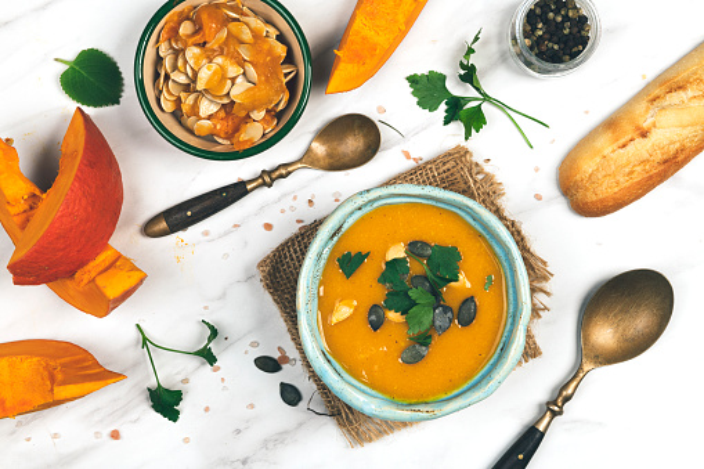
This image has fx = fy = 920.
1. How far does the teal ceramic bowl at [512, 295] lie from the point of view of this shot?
That's 58.9 centimeters.
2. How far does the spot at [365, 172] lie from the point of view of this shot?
That's 65.2 centimeters.
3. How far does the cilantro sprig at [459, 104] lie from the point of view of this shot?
That's 63.6 centimeters.
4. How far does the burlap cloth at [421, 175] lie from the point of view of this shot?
That's 64.2 centimeters.
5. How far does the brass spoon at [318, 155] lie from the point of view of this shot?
That's 64.5 centimeters.
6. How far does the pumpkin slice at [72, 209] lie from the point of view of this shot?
That's 58.1 centimeters.
